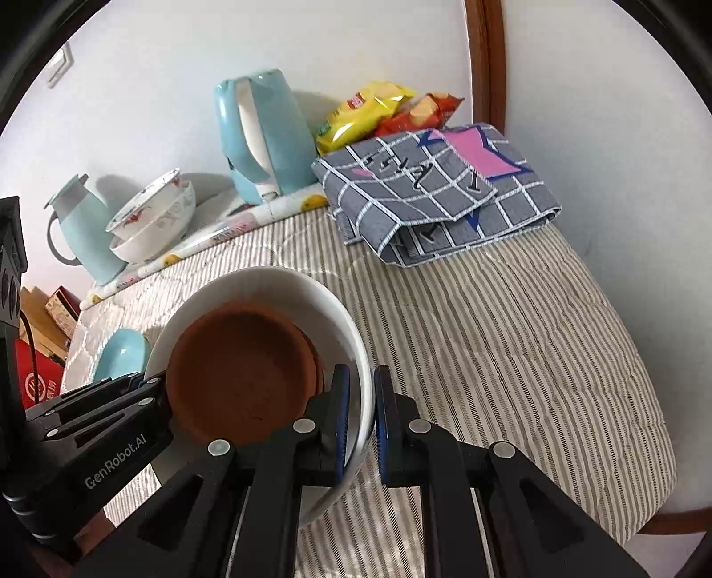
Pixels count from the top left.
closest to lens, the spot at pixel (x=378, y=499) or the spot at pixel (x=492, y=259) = the spot at pixel (x=378, y=499)
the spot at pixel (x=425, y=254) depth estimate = 0.27 m
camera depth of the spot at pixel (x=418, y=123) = 0.31 m
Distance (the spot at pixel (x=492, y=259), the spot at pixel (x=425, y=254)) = 0.08 m
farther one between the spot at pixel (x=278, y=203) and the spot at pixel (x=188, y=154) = the spot at pixel (x=188, y=154)
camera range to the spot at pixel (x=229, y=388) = 0.11 m
